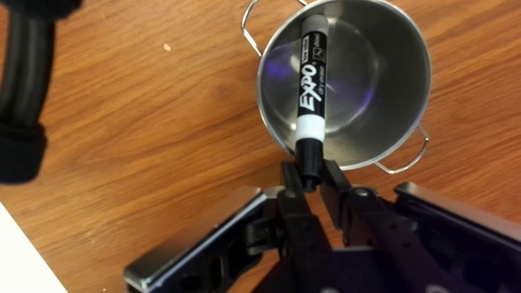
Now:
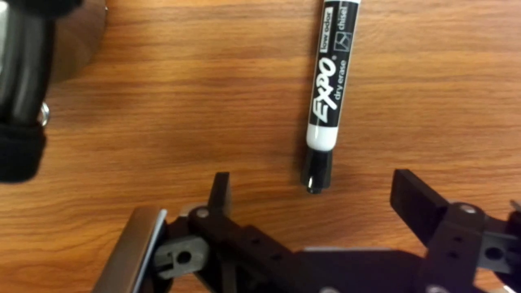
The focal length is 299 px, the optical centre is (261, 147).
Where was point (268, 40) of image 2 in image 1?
[478, 44]
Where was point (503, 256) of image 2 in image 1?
on the gripper
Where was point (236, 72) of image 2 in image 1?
[459, 75]
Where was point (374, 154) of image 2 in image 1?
out of view
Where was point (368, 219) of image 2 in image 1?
out of view
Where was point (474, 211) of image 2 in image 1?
on the gripper
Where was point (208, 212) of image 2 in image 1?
on the gripper
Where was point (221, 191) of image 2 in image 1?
on the gripper
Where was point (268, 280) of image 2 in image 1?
on the gripper
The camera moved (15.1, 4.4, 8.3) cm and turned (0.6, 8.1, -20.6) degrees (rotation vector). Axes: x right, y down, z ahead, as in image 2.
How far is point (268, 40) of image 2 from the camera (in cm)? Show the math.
Same point in image 1: (478, 44)
Lens distortion: small
Corrected for the turn = (478, 44) rotated by (-0.6, -8.1, 20.6) degrees = (438, 125)
Shift in x = 438 - 268 = 170 px
Pixels from centre = 438 - 261 = 177 px
Depth = (focal length * move right - pixels from centre * move ahead) / shift = (299 * 15.1 - 177 * 8.3) / 170 = (4514.9 - 1469.1) / 170 = 3045.8 / 170 = 17.9 cm
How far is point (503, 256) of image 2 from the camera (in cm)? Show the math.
Same point in image 1: it moves with the camera, so can't triangulate
Estimated depth ~ 11.3 cm
